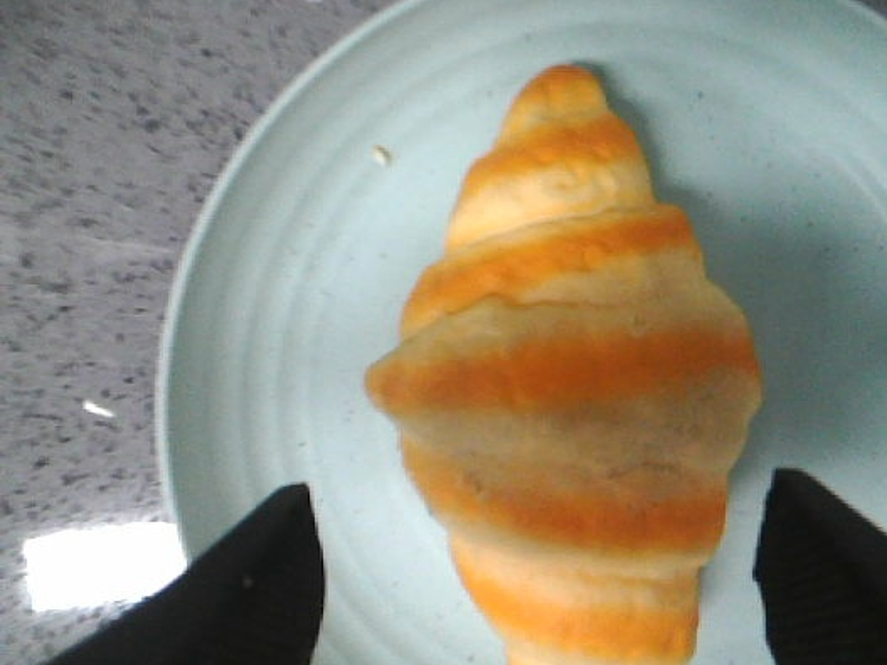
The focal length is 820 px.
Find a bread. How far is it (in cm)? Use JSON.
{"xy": [566, 388], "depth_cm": 15.8}
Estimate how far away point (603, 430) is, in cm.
16.0
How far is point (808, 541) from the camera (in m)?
0.097
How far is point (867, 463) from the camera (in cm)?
20.7
